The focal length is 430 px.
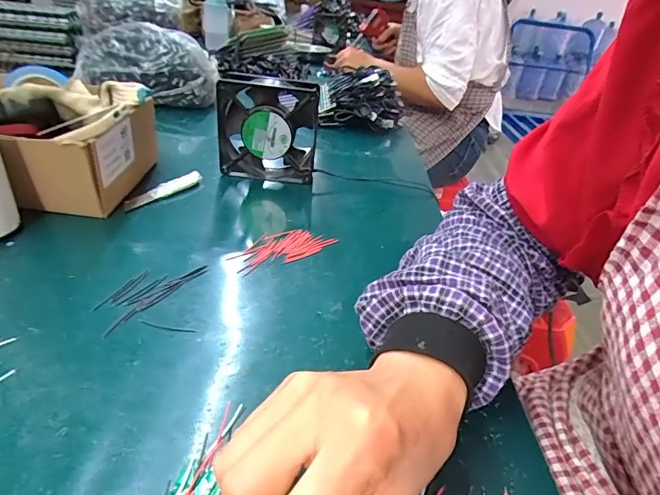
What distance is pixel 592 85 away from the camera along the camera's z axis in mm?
261

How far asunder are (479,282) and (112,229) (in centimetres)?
35.3

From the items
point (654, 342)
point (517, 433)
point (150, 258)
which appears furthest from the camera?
point (150, 258)

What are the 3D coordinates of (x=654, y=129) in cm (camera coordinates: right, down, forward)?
(16.7, -6.1, 22.2)

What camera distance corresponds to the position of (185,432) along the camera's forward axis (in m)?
0.256

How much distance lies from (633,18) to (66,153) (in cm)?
44.3

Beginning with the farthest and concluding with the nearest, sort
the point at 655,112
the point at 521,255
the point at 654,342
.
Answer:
the point at 521,255
the point at 655,112
the point at 654,342

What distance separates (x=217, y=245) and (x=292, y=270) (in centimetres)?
8.2

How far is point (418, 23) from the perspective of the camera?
39.13 inches

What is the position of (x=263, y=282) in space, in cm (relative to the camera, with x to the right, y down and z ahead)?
(-6.0, 3.1, 38.5)

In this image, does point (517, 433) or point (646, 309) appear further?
point (517, 433)

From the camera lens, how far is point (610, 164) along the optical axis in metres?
0.254

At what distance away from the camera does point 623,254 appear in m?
0.231

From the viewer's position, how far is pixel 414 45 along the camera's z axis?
1.055 metres

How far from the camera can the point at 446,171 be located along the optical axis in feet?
3.868

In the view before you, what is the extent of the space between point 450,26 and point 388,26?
0.326 metres

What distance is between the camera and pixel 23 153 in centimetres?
40.3

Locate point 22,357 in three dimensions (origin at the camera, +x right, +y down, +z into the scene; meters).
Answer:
(-0.209, 0.075, 0.292)

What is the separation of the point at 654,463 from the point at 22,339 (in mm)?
386

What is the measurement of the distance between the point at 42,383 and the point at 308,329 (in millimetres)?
182

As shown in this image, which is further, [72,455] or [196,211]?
[196,211]

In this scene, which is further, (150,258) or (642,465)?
(150,258)

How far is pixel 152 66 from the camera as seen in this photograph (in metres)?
0.751
